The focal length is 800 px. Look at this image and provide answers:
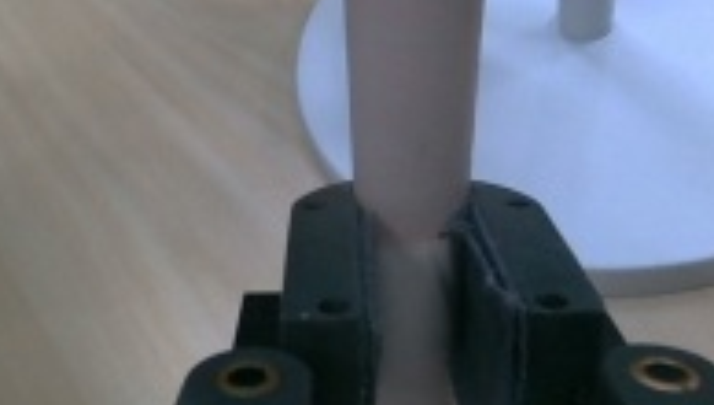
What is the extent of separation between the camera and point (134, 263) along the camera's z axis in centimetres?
26.4

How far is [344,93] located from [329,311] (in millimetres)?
209

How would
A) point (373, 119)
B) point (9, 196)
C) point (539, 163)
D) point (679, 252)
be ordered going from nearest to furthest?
point (373, 119)
point (679, 252)
point (539, 163)
point (9, 196)

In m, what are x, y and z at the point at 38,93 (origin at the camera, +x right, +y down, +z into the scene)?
(-0.135, -0.046, 0.335)

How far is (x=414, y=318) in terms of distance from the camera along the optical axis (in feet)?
0.316

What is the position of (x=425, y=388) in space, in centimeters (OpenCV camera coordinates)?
(0.8, 2.2, 9.7)

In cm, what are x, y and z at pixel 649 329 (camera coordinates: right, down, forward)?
(7.8, 3.4, 21.5)

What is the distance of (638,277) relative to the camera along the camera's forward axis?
0.217m

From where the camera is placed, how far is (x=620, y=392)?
0.068 meters

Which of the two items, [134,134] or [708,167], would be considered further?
[134,134]

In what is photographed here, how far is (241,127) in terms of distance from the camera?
0.975 feet

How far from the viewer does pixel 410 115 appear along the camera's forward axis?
0.086 m

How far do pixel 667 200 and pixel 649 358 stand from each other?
0.165 m

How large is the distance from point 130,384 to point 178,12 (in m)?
0.183

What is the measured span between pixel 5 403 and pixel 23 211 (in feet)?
0.259

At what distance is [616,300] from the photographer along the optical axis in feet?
0.728

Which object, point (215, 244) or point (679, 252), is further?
point (215, 244)

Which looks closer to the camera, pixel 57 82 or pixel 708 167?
pixel 708 167

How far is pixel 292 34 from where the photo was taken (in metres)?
0.327

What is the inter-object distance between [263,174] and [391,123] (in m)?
0.195

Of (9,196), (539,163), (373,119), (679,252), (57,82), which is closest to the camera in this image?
(373,119)

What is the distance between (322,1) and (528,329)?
0.260 metres

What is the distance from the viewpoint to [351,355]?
0.074 metres
